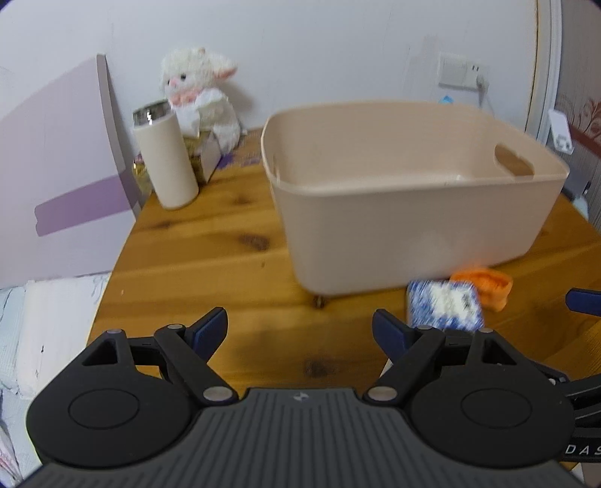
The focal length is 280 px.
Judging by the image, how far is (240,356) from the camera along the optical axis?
211 millimetres

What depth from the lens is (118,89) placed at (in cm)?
47.1

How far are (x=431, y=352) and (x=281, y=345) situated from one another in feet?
0.516

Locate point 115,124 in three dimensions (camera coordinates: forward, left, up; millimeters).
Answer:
(524, 451, 293)

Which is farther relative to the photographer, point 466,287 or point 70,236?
point 70,236

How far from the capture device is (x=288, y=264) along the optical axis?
282mm

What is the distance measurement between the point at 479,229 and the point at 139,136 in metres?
0.392

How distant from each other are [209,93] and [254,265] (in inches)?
13.80

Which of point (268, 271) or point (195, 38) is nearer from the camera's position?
point (268, 271)

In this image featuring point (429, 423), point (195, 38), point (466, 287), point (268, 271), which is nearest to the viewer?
point (429, 423)

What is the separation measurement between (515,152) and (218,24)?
579mm

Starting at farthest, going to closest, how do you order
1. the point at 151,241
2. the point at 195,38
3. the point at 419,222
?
the point at 195,38 > the point at 151,241 > the point at 419,222

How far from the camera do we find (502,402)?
46mm

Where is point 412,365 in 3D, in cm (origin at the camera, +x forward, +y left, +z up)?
(7.2, -3.2, -3.5)

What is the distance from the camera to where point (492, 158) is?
0.298 m

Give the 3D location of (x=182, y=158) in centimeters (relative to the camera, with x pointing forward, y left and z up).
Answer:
(35.3, 16.5, 12.0)

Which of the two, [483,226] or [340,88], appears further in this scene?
[340,88]

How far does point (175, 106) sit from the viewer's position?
43.7 cm

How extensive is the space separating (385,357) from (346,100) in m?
0.574

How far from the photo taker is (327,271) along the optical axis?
213 mm

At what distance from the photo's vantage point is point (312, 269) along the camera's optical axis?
0.215m

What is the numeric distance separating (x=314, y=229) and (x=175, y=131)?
0.269 metres

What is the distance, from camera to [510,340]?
0.608ft
